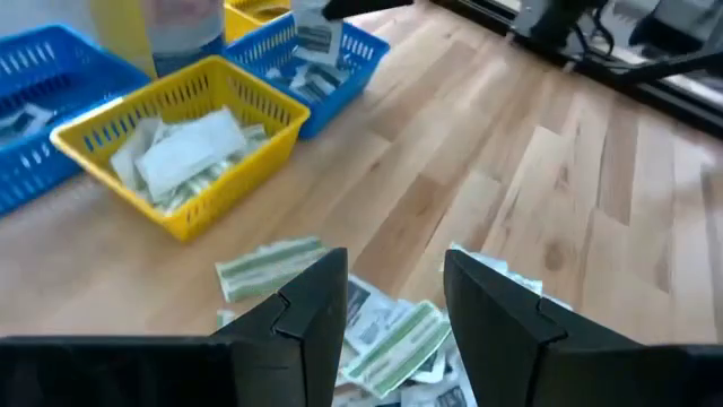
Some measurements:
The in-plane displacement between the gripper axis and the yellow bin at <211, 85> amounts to 0.154 meters left and 0.045 meters up.
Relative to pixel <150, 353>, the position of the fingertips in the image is higher.
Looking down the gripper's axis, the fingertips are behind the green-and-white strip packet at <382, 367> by 0.097 meters.
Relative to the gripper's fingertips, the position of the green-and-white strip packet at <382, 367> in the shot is lower.
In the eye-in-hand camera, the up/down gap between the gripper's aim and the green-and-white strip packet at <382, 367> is 0.130 meters down.
